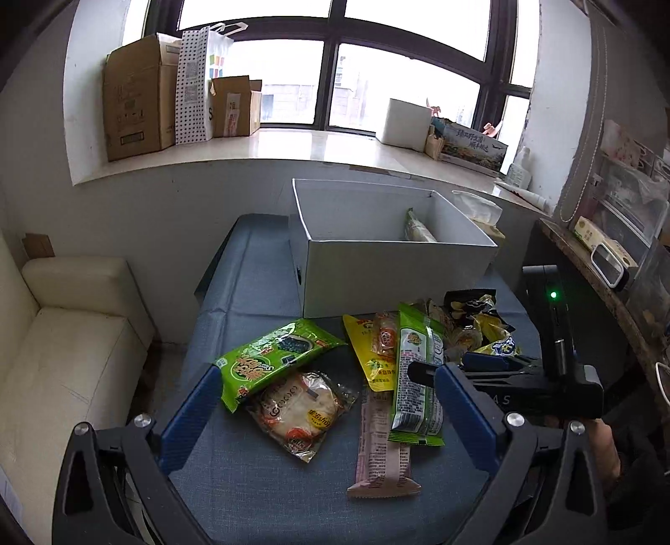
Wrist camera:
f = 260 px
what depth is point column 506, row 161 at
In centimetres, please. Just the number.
78.0
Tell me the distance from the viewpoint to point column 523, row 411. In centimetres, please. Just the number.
11.9
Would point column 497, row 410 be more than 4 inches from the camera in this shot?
No.
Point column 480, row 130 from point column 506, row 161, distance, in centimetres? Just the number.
21.9
